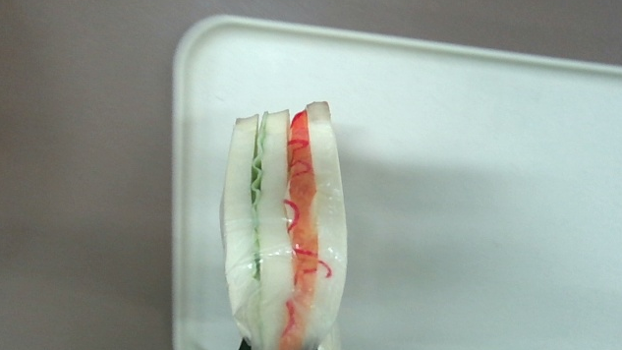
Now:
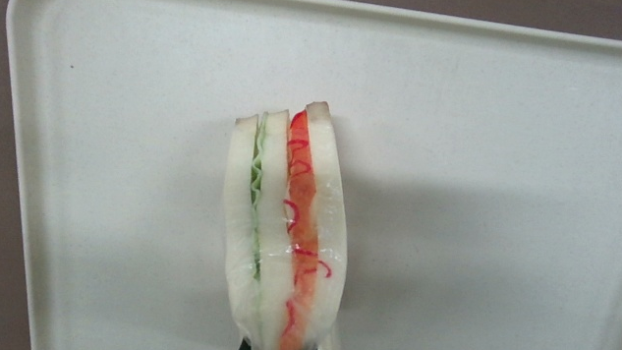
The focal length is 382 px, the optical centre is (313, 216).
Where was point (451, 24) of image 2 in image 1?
[541, 62]
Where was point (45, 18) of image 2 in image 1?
[205, 60]
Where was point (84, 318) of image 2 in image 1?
[216, 305]
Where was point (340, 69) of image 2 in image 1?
[446, 99]
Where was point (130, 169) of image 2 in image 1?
hidden
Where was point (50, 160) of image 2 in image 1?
[199, 176]
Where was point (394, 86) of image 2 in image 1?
[490, 113]
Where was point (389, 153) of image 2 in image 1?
[482, 168]
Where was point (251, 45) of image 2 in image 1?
[374, 80]
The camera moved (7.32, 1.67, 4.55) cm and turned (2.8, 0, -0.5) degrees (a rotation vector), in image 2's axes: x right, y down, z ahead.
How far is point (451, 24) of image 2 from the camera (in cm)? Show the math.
In image 1: (541, 62)
Lens distortion: small
Corrected for the turn = (541, 62) rotated by (-2.8, 0, 0.5) degrees = (538, 85)
Shift in x = 538 - 451 = 87 px
Pixels from centre = 538 - 313 = 225 px
Depth = (focal length × move right - pixels from centre × move ahead) / shift = (382 × 7.32 - 225 × 4.55) / 87 = (2796.24 - 1023.75) / 87 = 1772.49 / 87 = 20.4 cm
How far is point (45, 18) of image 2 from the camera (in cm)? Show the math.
In image 1: (205, 60)
Lens distortion: small
Corrected for the turn = (205, 60) rotated by (-2.8, 0, 0.5) degrees = (208, 80)
Shift in x = 208 - 45 = 163 px
Pixels from centre = 208 - 313 = -105 px
Depth = (focal length × move right - pixels from centre × move ahead) / shift = (382 × 7.32 - (-105) × 4.55) / 163 = (2796.24 - (-477.75)) / 163 = 3273.99 / 163 = 20.1 cm
